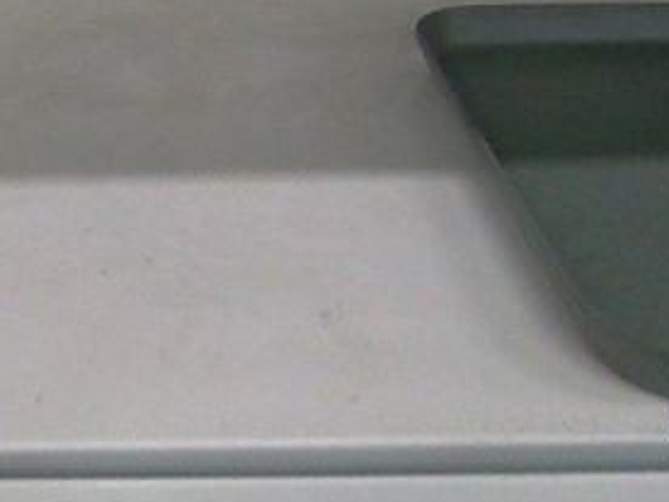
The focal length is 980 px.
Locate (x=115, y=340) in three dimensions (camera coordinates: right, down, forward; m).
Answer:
(-0.063, 0.026, 0.275)

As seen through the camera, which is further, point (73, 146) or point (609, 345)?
point (73, 146)

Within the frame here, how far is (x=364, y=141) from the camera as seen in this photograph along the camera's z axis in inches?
15.41

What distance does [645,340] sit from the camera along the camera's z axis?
0.261 meters

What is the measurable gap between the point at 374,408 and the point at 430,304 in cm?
5.1

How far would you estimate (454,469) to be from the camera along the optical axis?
25.4 cm

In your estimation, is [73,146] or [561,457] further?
[73,146]

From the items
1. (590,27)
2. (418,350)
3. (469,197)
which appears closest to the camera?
(418,350)

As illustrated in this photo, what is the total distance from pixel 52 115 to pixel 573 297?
0.226 metres

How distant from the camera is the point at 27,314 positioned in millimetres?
282

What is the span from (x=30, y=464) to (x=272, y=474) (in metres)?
0.060

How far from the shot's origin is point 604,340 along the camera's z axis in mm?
272

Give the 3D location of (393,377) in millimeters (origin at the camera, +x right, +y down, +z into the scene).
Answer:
(15, 34, 271)

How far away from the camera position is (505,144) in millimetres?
386

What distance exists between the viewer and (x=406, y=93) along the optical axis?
43.3cm

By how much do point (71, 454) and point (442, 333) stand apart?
0.362 ft

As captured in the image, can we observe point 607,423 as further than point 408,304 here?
No

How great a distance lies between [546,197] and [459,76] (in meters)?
0.105

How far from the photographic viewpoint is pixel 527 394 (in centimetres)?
26.9

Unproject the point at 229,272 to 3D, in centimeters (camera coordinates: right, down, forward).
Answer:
(-3.4, 0.7, 30.7)

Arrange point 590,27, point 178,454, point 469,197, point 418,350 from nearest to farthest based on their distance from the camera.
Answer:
point 178,454 < point 418,350 < point 469,197 < point 590,27

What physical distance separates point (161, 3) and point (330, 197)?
0.216 metres

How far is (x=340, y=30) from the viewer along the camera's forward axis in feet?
1.613
